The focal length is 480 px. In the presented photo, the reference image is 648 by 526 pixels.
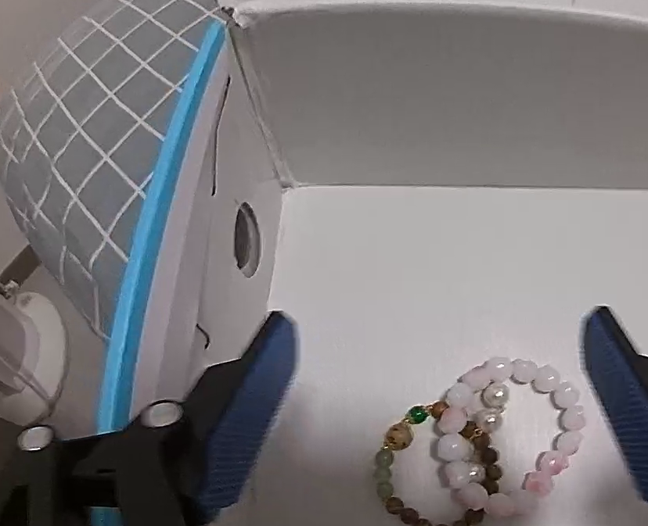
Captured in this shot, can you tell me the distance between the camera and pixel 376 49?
0.183m

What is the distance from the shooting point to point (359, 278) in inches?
9.70

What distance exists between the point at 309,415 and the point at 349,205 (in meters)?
0.115

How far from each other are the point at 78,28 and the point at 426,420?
0.463 metres

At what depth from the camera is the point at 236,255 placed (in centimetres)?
20.9

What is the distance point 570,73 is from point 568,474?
0.605 ft

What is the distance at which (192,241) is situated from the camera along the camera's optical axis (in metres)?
0.156

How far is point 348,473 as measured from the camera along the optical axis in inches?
8.12

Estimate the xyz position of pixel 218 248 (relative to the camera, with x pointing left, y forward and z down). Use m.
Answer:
(0.042, 0.187, -0.005)

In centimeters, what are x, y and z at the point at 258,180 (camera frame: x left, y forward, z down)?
(3.3, 23.5, -4.0)

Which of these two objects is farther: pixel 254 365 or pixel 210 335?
pixel 210 335

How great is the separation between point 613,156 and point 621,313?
0.283ft

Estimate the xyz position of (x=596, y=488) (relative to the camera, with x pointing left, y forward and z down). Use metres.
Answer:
(-0.118, 0.180, 0.111)

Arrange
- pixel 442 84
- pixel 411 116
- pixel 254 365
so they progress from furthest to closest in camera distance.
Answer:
pixel 411 116, pixel 442 84, pixel 254 365

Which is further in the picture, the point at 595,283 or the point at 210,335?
the point at 595,283

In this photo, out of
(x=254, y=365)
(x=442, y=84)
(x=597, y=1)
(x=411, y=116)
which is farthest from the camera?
(x=597, y=1)

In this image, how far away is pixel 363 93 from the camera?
206mm

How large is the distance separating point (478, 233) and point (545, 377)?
0.085 metres

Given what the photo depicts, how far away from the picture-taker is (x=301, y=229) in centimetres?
26.3

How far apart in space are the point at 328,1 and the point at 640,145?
0.177 m

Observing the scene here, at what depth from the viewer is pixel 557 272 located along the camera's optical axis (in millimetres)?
230

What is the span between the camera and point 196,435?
79 millimetres

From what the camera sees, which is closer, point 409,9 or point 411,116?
point 409,9
